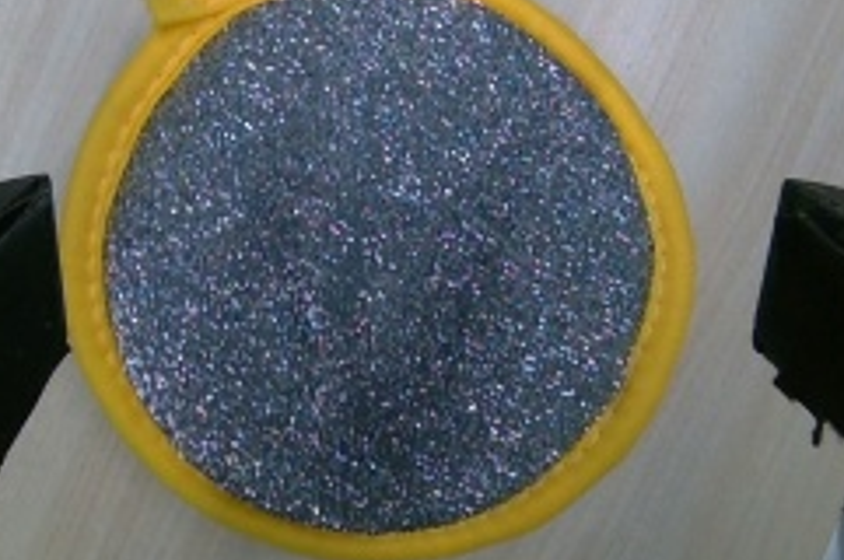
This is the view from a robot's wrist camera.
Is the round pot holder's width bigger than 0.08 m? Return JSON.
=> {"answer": true}
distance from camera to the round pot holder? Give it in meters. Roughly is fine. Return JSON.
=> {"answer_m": 0.14}
